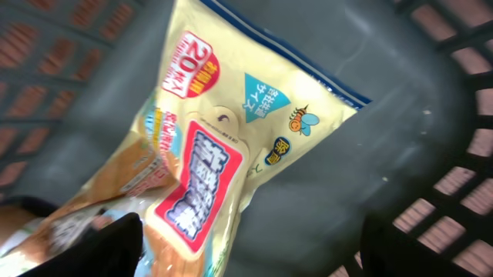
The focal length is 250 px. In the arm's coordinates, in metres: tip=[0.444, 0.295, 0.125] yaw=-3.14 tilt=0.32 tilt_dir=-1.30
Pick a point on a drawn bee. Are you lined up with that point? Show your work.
Drawn bee: at (303, 119)
Where the gripper would land: (256, 172)
Error right in the picture ≈ 0.030 m
Error up in the picture ≈ 0.037 m
Picture right, in the arm's axes = (cos(yaw), sin(yaw)) = (cos(-3.14), sin(-3.14)) = (-1.000, -0.002)
Picture up, in the arm's axes = (-sin(yaw), cos(yaw)) = (0.002, -1.000)
Move = error right × picture right + error up × picture up = 0.030 × (-1.000, -0.002) + 0.037 × (0.002, -1.000) = (-0.030, -0.037) m
Target = tip + move = (0.444, 0.295) + (-0.030, -0.037) = (0.414, 0.258) m
Distance to move = √((-0.030)² + (-0.037)²) = 0.048 m
Lined up (within 0.02 m)? 0.048 ≥ 0.02, so no
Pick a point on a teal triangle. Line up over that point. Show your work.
Teal triangle: at (266, 99)
Where the gripper would land: (256, 172)
Error right in the picture ≈ 0.005 m
Error up in the picture ≈ 0.049 m
Picture right, in the arm's axes = (cos(yaw), sin(yaw)) = (cos(-3.14), sin(-3.14)) = (-1.000, -0.002)
Picture up, in the arm's axes = (-sin(yaw), cos(yaw)) = (0.002, -1.000)
Move = error right × picture right + error up × picture up = 0.005 × (-1.000, -0.002) + 0.049 × (0.002, -1.000) = (-0.005, -0.049) m
Target = tip + move = (0.444, 0.295) + (-0.005, -0.049) = (0.439, 0.246) m
Distance to move = √((-0.005)² + (-0.049)²) = 0.049 m
Lined up to begin with (within 0.02 m)? 0.049 ≥ 0.02, so no
